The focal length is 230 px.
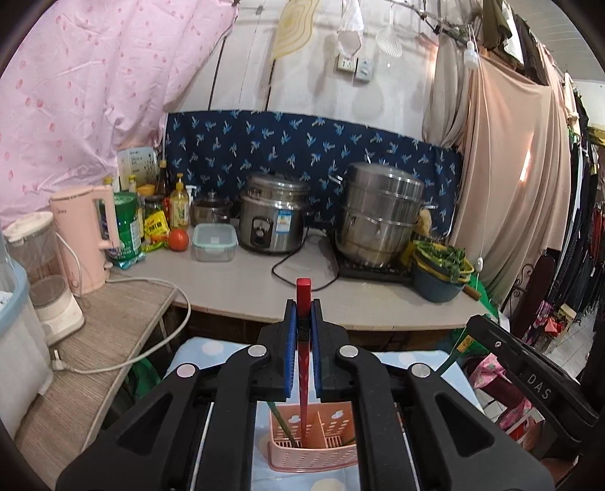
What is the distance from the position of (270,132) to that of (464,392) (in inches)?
43.57

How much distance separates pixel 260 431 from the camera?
28.7 cm

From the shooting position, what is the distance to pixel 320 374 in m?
0.071

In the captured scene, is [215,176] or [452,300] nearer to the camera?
[452,300]

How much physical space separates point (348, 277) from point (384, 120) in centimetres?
80.6

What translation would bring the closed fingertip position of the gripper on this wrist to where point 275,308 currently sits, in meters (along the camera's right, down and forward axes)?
(-0.067, 0.122, 0.424)

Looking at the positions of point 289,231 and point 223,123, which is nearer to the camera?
point 289,231

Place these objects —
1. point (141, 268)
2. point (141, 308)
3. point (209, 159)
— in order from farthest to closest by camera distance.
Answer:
point (209, 159) → point (141, 268) → point (141, 308)

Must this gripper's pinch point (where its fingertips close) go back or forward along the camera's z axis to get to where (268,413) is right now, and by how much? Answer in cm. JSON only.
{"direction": "forward", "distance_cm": 19.4}

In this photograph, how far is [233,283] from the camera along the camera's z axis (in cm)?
61.8

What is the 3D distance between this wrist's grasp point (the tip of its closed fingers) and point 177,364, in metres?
0.411

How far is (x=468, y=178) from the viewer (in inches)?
33.70

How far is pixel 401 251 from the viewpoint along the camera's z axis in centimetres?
75.6

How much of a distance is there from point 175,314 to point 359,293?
0.577 metres

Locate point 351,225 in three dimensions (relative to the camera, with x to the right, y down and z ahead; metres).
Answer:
(0.154, -0.063, 0.726)

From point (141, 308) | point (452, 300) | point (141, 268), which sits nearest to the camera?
point (141, 308)

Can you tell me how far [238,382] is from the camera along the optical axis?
61 mm

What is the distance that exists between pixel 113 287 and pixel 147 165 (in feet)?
2.068

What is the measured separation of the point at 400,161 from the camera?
3.135 feet

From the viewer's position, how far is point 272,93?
916 millimetres

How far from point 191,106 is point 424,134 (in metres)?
1.200

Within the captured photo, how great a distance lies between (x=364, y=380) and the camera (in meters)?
0.062

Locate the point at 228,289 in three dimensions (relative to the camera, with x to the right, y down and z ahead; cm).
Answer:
(-19.8, 11.8, 58.8)

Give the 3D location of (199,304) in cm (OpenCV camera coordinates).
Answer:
(-25.1, 14.4, 51.1)

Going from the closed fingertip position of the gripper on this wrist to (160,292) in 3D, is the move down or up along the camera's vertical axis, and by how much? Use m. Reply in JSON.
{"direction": "down", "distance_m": 0.077}

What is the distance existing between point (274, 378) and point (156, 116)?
42.08 inches
